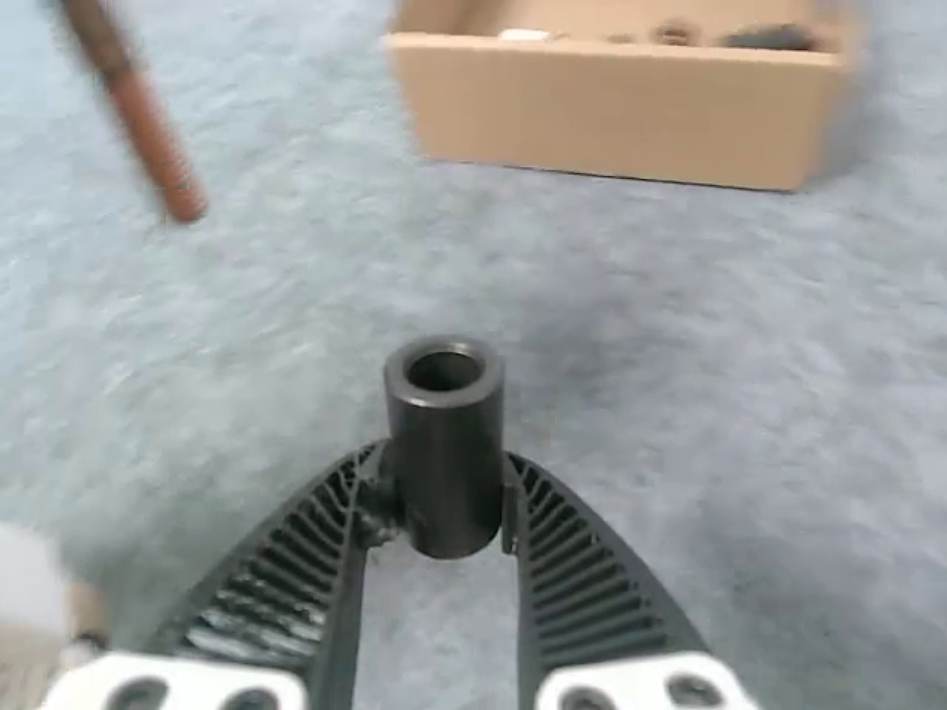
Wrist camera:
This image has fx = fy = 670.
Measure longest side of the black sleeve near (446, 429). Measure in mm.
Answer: Probably 42mm.
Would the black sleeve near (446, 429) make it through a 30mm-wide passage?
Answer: Yes.
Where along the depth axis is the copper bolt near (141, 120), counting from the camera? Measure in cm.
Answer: It's roughly 13.5cm from the lens.
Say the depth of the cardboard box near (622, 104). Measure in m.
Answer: I'd estimate 0.292m.
